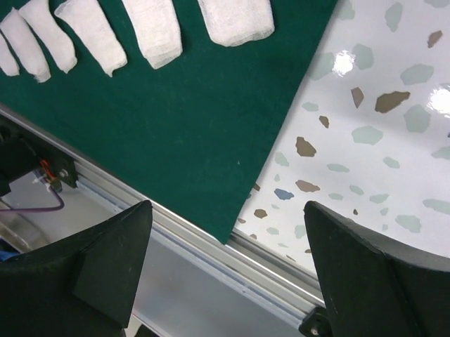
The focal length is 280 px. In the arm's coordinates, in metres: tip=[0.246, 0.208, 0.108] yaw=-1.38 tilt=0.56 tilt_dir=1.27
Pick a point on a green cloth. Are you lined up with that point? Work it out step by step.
Green cloth: at (185, 130)
Spot straight below the gripper: (289, 131)
Error right in the image ≈ -0.103 m
Error up in the image ≈ -0.022 m
Image right, in the arm's axes = (cos(yaw), sin(yaw)) = (cos(-1.38), sin(-1.38)) = (0.190, -0.982)
Image up, in the arm's axes = (-sin(yaw), cos(yaw)) = (0.982, 0.190)
Move = error right × image right + error up × image up = -0.103 × (0.190, -0.982) + (-0.022) × (0.982, 0.190) = (-0.041, 0.097) m
Target = tip + move = (0.246, 0.208) + (-0.041, 0.097) = (0.205, 0.305) m
Distance to move = √((-0.041)² + 0.097²) = 0.105 m
Lined up (within 0.02 m)? 0.105 ≥ 0.02, so no
